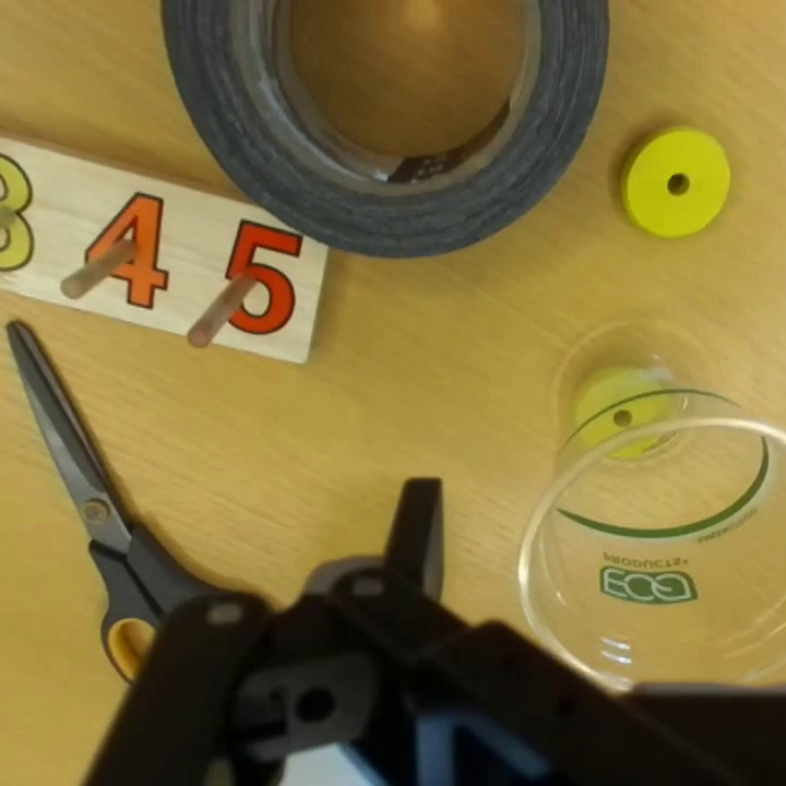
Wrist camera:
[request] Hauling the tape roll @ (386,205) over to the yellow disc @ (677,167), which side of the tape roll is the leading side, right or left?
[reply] Right.
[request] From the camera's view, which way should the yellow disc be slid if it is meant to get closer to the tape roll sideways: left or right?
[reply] Left.
